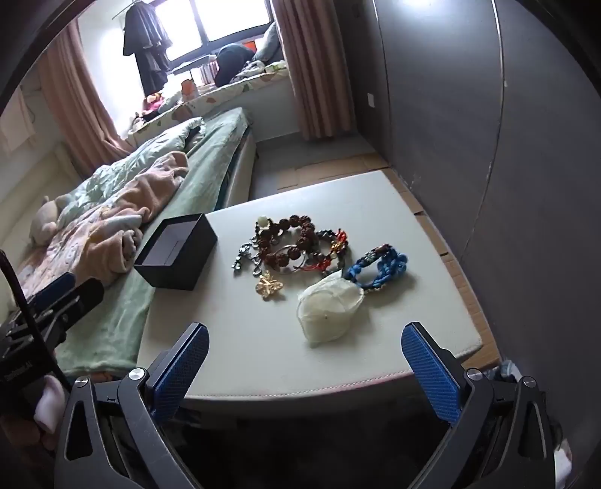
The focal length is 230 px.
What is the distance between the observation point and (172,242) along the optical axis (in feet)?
1.291

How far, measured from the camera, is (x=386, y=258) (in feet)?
0.873

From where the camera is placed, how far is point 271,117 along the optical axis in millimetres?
1553

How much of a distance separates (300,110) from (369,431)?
1.773 m

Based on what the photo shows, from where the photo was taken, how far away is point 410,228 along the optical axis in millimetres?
302

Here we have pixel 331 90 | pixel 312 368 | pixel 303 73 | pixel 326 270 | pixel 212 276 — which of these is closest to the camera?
pixel 312 368

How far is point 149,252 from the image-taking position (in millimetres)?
337

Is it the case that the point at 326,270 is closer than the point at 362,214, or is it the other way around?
the point at 326,270

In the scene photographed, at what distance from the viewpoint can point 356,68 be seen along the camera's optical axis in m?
1.122

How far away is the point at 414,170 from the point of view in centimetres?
92.4

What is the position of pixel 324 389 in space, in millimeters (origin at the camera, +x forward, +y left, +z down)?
(194, -20, 124)

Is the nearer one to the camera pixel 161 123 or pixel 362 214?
pixel 362 214

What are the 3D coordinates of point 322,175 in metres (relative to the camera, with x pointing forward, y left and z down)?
(1.306, -0.109, -0.495)

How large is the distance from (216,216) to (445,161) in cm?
75.1

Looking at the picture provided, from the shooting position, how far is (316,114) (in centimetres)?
142.8

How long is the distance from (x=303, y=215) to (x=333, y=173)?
40.41 inches

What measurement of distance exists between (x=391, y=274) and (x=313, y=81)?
62.56 inches
